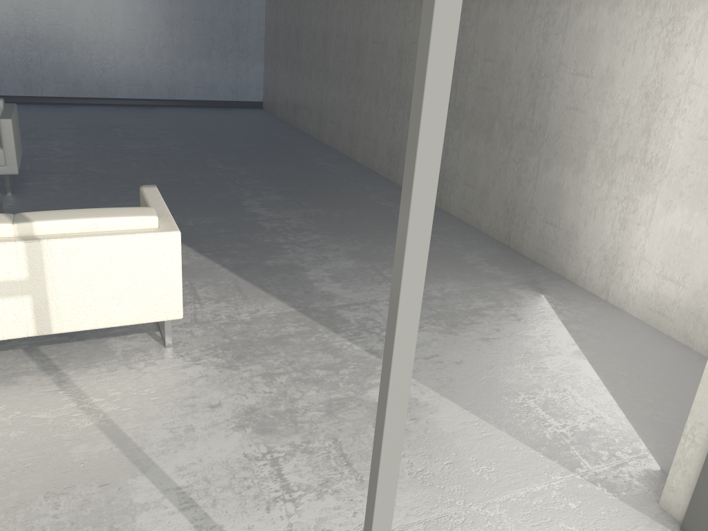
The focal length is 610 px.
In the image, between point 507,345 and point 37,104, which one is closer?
point 507,345

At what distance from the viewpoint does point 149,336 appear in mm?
3021

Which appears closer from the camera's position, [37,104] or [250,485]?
[250,485]

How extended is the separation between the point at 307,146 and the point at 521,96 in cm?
365

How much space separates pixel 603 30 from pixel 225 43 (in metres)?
7.19

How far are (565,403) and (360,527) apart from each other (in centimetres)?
123

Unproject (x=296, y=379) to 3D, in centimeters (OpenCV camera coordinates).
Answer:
(-26, 51, 277)

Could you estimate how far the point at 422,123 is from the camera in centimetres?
100

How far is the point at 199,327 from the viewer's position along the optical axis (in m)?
3.15

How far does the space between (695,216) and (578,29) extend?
144 centimetres

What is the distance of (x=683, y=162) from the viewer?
131 inches

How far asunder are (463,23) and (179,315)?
3508 millimetres

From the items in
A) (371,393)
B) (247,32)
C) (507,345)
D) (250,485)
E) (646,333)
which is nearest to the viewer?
(250,485)

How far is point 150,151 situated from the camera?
21.9ft

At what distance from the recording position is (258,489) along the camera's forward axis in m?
2.12

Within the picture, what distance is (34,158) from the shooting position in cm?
602

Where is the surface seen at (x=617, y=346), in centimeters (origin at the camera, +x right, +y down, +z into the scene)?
(143, 44, 332)

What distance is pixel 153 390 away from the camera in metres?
2.60

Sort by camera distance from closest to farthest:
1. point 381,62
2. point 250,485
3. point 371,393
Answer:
point 250,485, point 371,393, point 381,62

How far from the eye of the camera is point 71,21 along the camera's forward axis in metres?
8.68

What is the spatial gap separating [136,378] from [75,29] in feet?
25.6

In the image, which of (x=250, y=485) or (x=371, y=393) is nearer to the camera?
(x=250, y=485)

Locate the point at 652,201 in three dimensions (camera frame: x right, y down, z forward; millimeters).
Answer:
(1712, -367, 3518)
